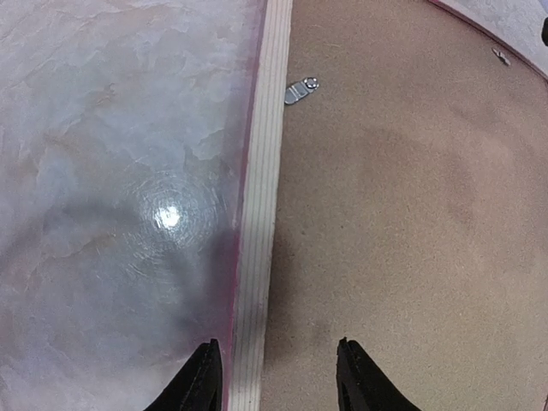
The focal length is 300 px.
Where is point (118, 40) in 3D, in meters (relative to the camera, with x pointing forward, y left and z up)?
(0.137, 0.088, 0.093)

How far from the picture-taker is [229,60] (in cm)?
15.0

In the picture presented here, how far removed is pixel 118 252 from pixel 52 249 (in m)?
0.04

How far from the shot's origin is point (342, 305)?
13.9 cm

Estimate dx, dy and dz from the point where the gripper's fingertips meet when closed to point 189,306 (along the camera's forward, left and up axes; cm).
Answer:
(3.7, 4.1, 0.5)

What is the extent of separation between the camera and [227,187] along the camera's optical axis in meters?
0.14

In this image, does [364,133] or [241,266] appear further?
[364,133]

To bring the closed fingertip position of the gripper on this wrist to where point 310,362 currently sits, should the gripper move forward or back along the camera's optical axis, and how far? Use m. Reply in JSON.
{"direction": "forward", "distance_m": 0.038}

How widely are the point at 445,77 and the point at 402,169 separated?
8.8cm

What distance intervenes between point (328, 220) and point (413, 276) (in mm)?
59

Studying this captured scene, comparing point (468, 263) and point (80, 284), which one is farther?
point (468, 263)

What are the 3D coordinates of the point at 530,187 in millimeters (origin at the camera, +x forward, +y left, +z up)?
(187, -211, 16)

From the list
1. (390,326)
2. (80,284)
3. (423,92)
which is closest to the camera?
(80,284)

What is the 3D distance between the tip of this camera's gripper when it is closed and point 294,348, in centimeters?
4.1

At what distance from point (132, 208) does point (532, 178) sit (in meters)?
0.29

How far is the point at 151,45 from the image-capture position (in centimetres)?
14.2

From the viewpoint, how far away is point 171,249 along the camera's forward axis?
133mm

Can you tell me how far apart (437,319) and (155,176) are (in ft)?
0.56

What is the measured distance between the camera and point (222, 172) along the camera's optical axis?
0.467ft

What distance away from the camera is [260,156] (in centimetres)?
13.3

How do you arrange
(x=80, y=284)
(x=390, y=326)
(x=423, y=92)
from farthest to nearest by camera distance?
(x=423, y=92) > (x=390, y=326) > (x=80, y=284)

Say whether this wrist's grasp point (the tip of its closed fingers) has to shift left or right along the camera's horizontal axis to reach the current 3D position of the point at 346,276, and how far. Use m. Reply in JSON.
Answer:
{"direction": "right", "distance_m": 0.033}

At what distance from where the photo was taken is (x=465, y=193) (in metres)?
0.17

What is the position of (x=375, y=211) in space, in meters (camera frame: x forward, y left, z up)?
(0.149, -0.051, -0.003)

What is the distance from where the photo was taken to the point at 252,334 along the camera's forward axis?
0.397 feet

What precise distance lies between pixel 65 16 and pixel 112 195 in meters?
0.13
